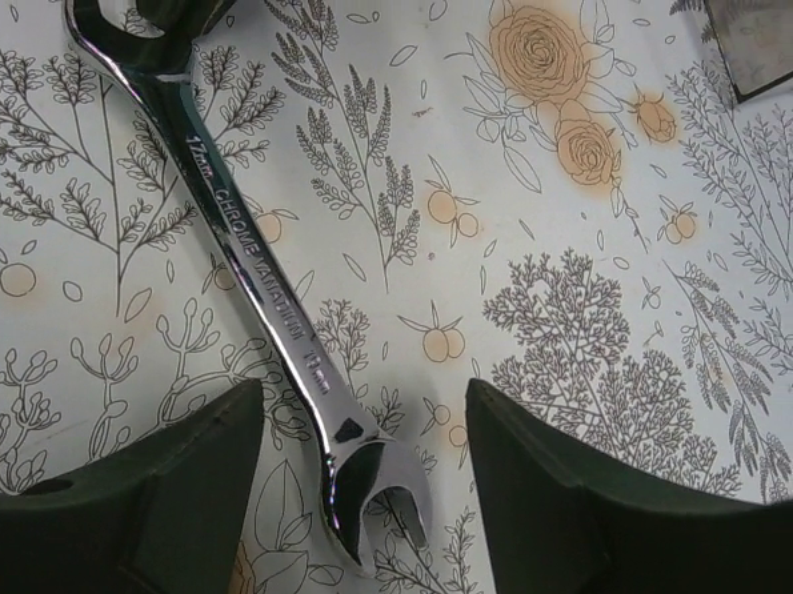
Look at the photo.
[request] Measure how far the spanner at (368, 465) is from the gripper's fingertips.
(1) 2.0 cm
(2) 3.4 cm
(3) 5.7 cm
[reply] (1)
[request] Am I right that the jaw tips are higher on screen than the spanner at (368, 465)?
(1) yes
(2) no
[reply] (1)
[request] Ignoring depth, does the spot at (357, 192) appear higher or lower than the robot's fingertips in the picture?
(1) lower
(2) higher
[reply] (2)
